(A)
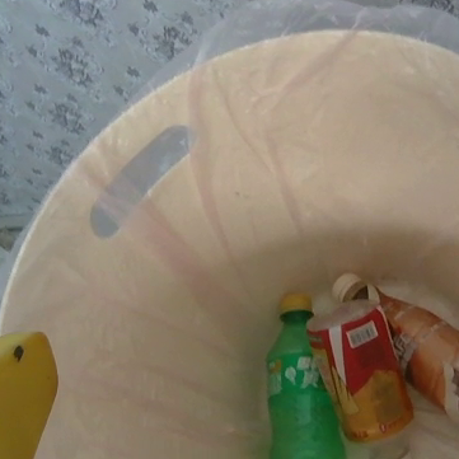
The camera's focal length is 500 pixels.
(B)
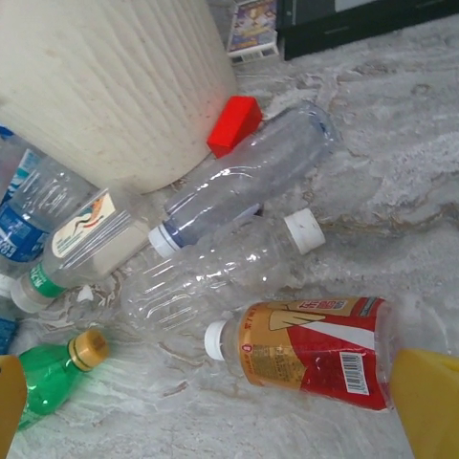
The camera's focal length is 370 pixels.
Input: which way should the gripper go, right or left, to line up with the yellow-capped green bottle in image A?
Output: right
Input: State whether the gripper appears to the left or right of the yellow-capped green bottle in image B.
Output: right
